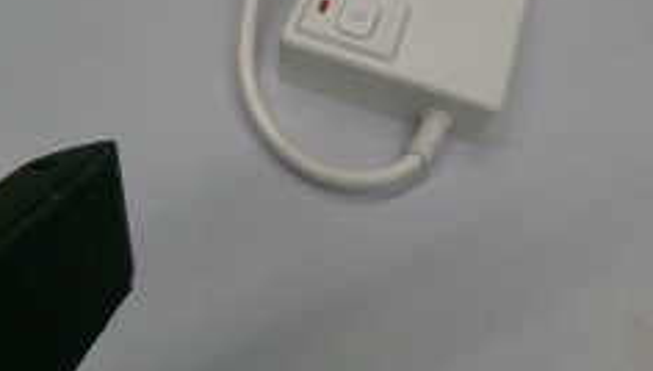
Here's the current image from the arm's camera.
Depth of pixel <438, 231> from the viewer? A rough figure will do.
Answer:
22 cm
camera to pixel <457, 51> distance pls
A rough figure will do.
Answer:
22 cm
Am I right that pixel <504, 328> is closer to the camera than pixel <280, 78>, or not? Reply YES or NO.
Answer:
YES
